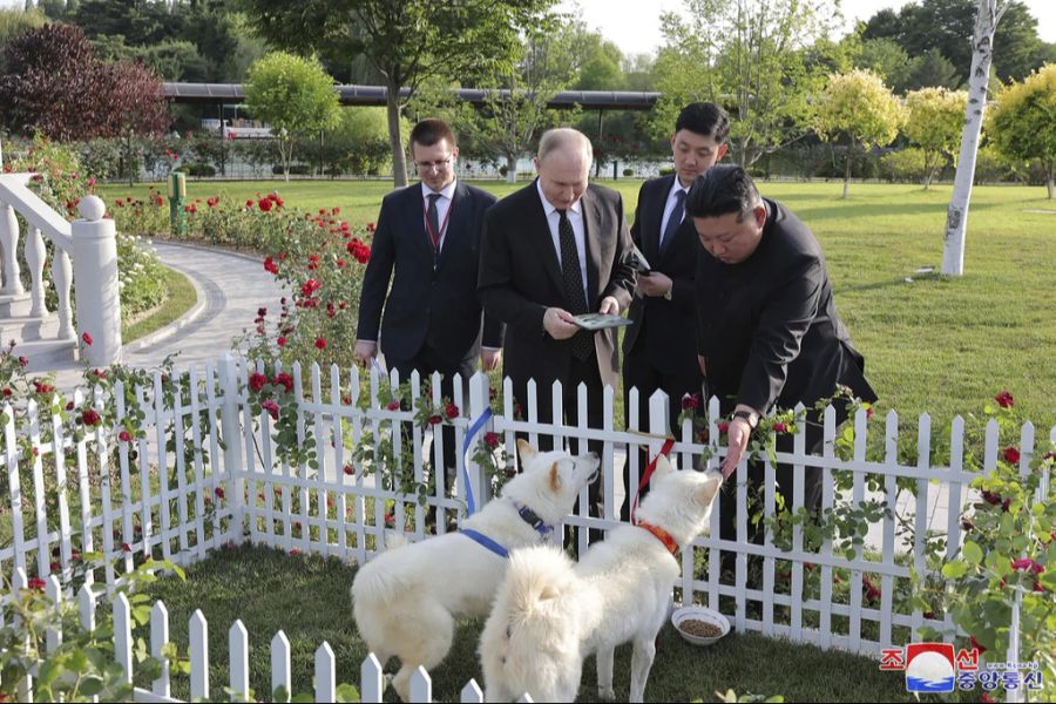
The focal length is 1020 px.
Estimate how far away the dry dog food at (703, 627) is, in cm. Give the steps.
Endpoints: (680, 622), (721, 635)
Actual size ≈ 17.5 cm
Apparent size = sqrt((721 - 680)^2 + (635 - 622)^2) = 43 px
Distance from the camera = focal length * actual size / apparent size = 1020 * 17.5 / 43 = 415.1 cm
